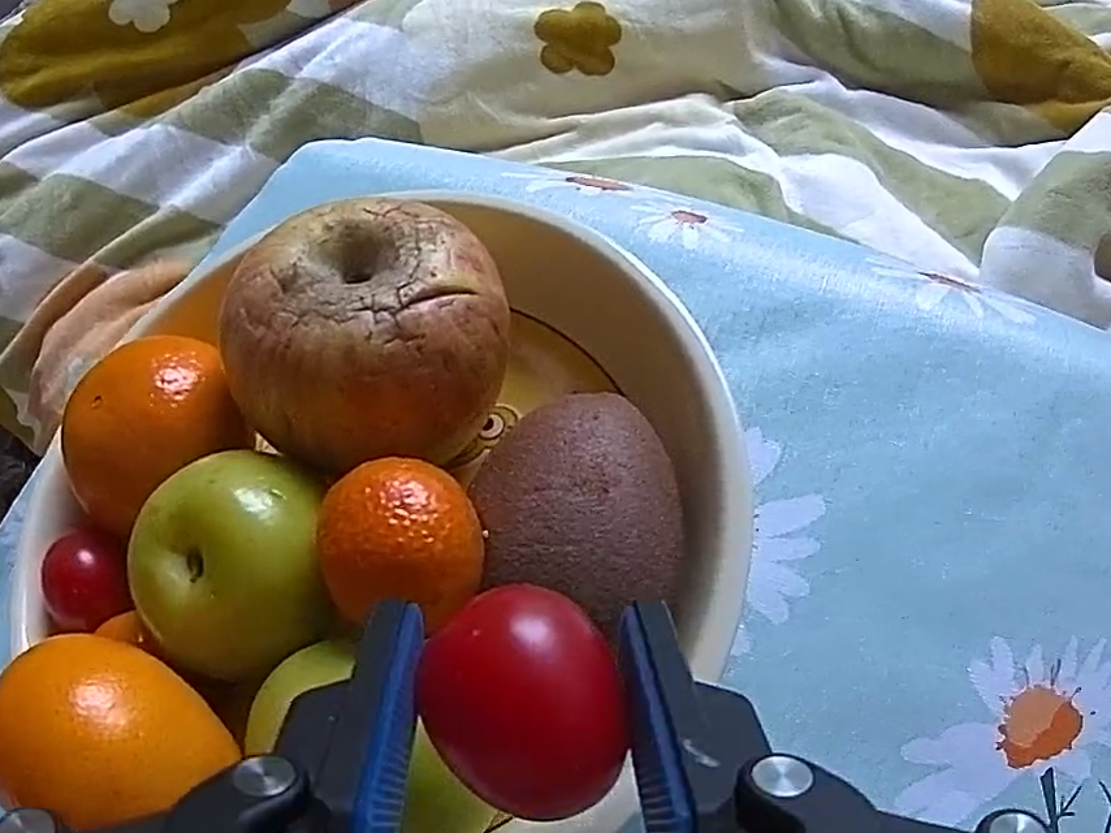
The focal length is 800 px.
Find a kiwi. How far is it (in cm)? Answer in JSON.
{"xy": [579, 509], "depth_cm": 15.6}
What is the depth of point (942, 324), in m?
0.201
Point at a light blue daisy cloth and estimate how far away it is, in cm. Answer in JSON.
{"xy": [1049, 568], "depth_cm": 16.1}
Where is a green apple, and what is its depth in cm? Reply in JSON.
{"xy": [225, 579], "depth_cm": 15.4}
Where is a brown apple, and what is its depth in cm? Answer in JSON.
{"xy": [363, 315], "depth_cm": 16.4}
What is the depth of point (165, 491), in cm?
16.4
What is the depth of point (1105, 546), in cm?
15.8
